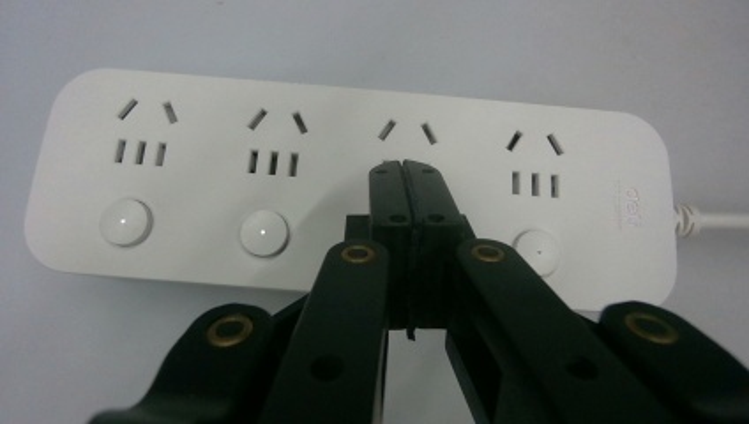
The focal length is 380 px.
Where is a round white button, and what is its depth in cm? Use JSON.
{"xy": [126, 223], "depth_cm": 11.5}
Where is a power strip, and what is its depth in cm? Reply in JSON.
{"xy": [202, 177], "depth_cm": 12.0}
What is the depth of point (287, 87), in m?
0.127
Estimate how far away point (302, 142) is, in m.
0.123
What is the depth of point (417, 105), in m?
0.127
